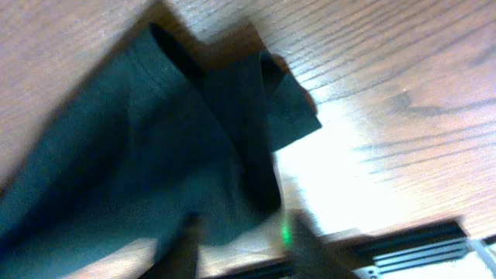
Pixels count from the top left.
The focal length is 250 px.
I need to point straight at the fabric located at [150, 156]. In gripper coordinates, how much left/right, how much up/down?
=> Left by 7.4 centimeters / down by 2.3 centimeters
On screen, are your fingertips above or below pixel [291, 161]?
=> Below
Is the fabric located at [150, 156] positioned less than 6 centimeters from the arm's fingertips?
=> No
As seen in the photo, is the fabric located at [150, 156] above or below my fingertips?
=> Above
